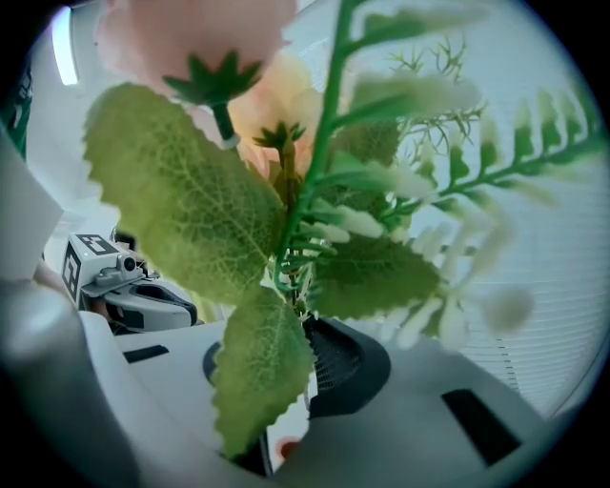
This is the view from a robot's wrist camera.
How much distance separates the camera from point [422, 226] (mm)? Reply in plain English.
Point [422, 226] has a depth from the camera of 235 mm.
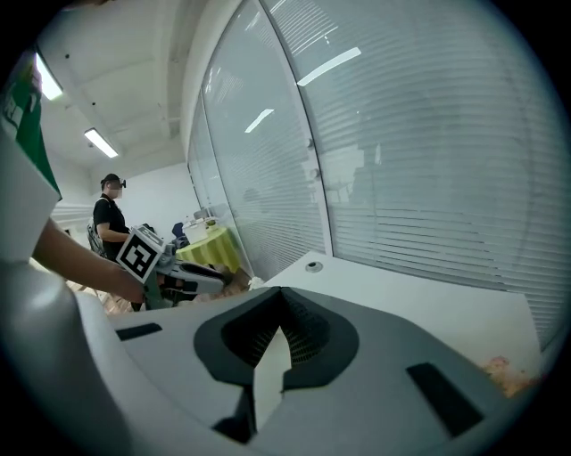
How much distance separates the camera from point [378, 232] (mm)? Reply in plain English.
Point [378, 232] has a depth from the camera of 366 mm.
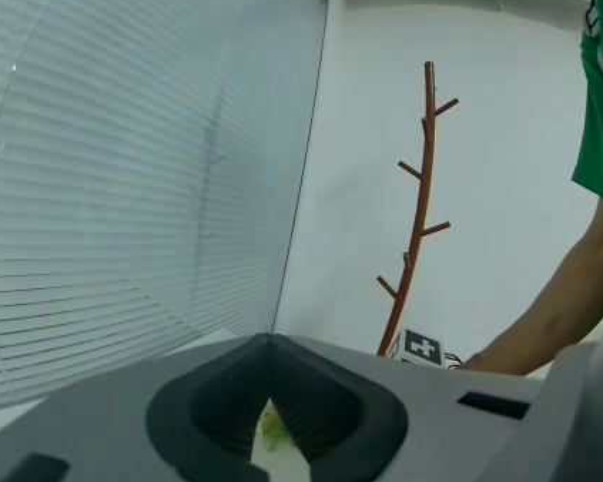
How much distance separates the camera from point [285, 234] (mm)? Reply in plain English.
Point [285, 234] has a depth from the camera of 898 mm.
